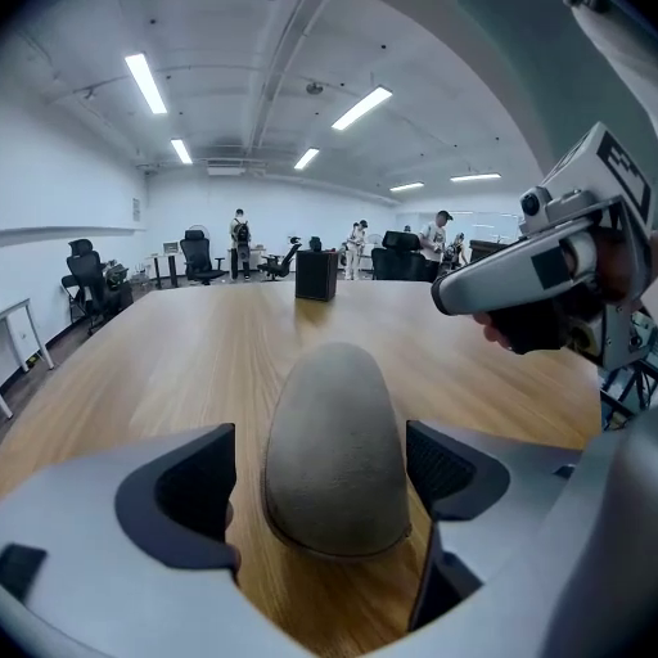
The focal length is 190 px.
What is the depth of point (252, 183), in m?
4.48
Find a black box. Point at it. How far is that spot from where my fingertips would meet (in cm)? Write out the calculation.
Where the fingertips would meet: at (344, 417), depth ≈ 11.0 cm
Black box: at (315, 282), depth ≈ 45.2 cm
Forward = object depth - fingertip depth = 45.2 - 11.0 = 34.2 cm
Right of the fingertips ≈ -4.4 cm
Down from the fingertips ≈ -16.4 cm
Straight-line distance = √(forward² + right² + down²) = √(34.2² + (-4.4)² + (-16.4)²) = 38.2 cm
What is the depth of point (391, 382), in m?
0.21
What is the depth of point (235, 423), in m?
0.14
